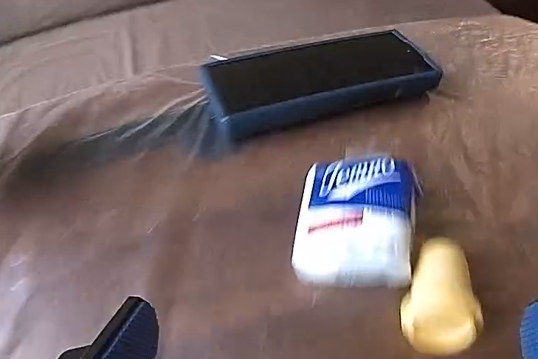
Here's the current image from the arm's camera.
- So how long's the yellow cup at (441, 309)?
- I'd say 0.054 metres.
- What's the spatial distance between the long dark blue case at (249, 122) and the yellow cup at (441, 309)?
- That's roughly 0.149 metres.
